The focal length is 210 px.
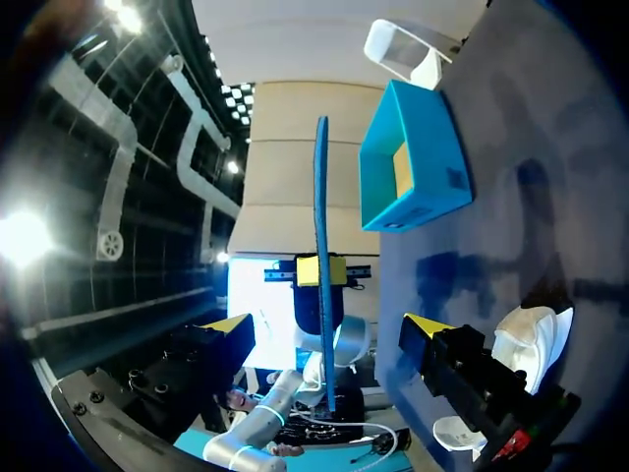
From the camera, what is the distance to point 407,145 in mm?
324

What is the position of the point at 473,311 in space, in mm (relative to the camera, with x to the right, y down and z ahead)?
(278, 133, 311)

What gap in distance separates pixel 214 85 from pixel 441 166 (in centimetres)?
530.7

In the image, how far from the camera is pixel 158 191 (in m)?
3.191

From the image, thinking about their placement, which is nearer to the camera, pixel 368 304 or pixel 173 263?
pixel 368 304

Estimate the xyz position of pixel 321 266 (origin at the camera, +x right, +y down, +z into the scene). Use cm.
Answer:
(-0.5, 1.7, 14.1)

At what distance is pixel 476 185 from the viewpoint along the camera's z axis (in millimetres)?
313

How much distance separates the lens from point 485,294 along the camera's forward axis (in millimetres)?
286

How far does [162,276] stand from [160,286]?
0.754 feet

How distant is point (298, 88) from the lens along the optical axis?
6.597 feet

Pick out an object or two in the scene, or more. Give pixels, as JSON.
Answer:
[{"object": "insole", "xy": [323, 236]}]

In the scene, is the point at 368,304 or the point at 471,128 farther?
the point at 368,304

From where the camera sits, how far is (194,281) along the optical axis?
4489 millimetres

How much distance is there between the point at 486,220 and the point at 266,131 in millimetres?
2521

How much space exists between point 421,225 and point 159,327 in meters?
5.311

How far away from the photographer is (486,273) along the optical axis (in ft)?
0.940

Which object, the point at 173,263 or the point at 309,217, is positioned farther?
the point at 173,263

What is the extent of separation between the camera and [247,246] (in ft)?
6.159
